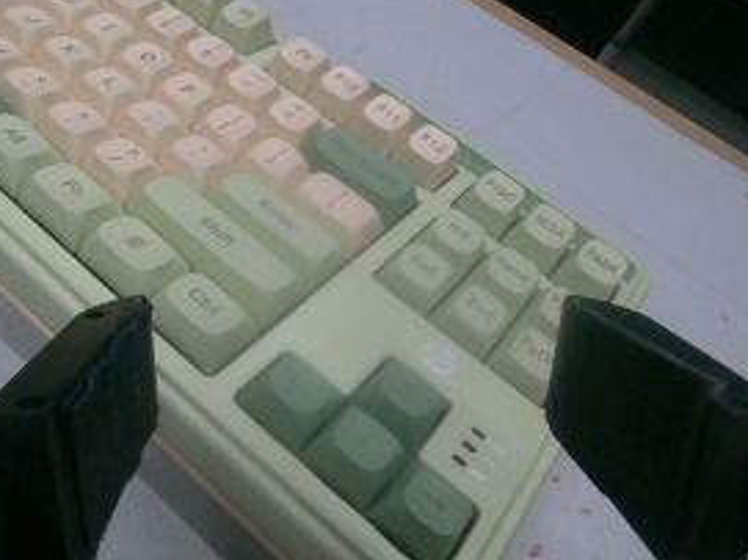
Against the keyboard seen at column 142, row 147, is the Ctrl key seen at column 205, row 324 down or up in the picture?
down
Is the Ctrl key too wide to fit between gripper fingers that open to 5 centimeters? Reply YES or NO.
NO.
